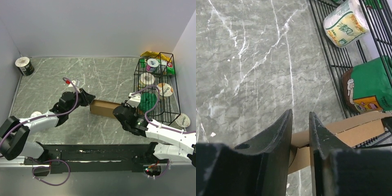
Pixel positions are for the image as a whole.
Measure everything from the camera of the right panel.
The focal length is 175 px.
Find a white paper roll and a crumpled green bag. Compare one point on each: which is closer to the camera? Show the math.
White paper roll: at (346, 23), depth: about 42.5 cm
Crumpled green bag: at (379, 81), depth: about 36.2 cm
Comparison: 36.2 < 42.5
Closer: crumpled green bag
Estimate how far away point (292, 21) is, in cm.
42.2
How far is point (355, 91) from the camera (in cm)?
40.4
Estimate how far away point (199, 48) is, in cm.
26.2
